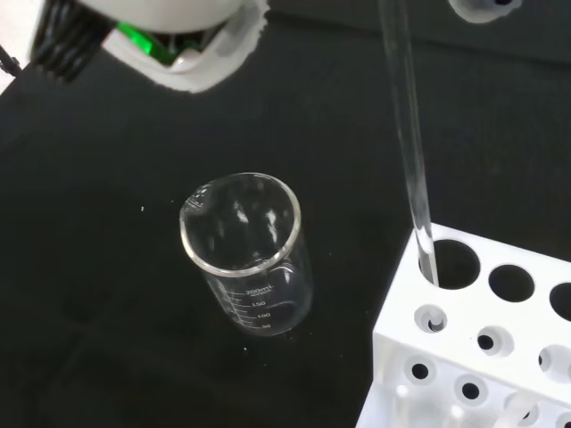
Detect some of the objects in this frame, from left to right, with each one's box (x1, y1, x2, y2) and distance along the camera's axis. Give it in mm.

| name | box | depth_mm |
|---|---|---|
| clear glass beaker | [180, 173, 313, 336] | 345 |
| white test tube rack | [357, 225, 571, 428] | 252 |

